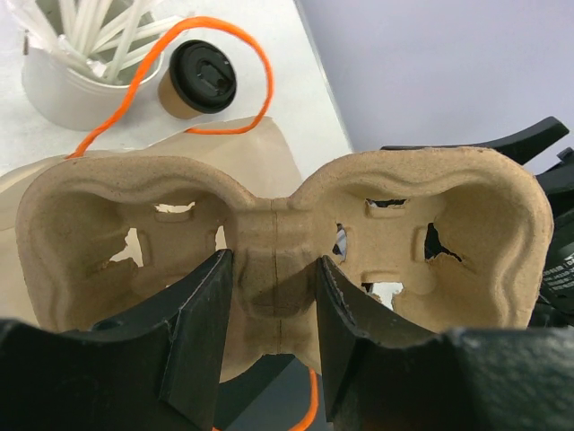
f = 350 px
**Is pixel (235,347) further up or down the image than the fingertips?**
down

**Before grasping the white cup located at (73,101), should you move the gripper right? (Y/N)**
N

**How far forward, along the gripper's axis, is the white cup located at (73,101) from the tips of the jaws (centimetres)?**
22.4 cm

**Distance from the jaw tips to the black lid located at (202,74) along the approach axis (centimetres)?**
32.0 cm

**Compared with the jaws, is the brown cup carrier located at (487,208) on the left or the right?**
right

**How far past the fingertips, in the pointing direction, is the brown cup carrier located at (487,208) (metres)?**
0.013 m

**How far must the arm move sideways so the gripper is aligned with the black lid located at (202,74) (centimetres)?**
left: 10.0 cm

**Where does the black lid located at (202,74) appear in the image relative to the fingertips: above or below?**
above

